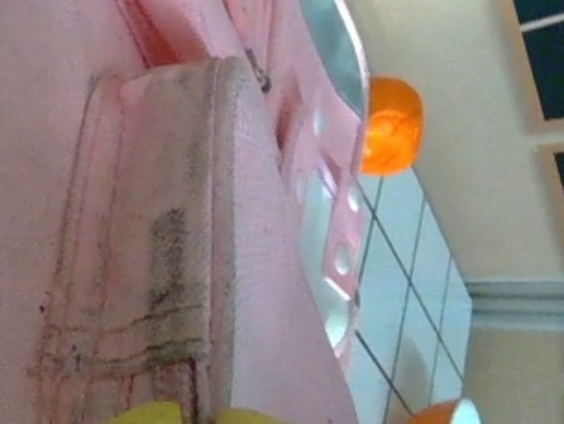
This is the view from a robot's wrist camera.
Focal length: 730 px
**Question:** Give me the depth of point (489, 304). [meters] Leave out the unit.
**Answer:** 0.906

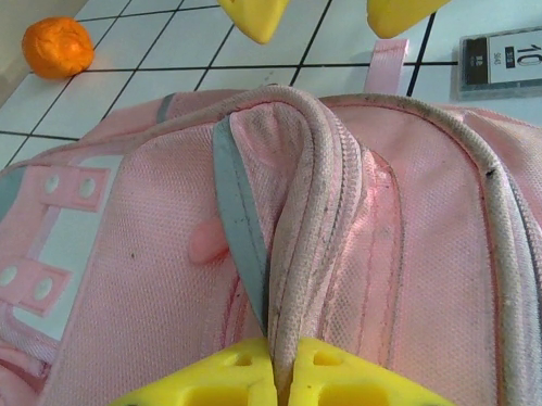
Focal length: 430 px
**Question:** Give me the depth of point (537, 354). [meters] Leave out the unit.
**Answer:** 0.089

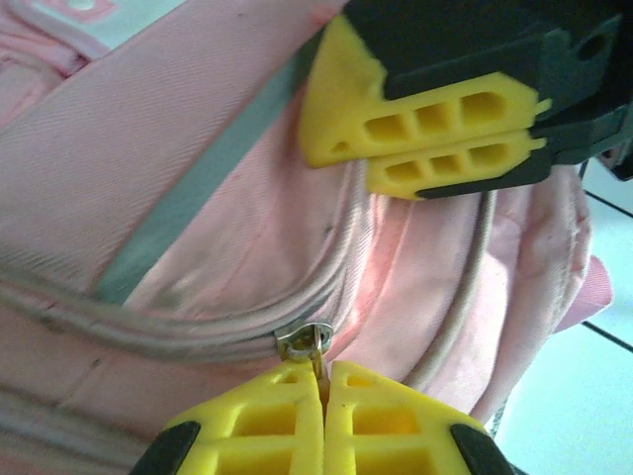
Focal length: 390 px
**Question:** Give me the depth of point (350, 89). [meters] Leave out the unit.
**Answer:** 0.097

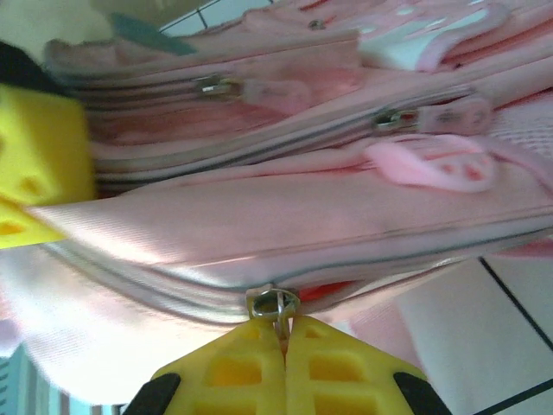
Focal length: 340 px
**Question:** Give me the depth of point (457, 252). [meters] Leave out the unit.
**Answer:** 0.107

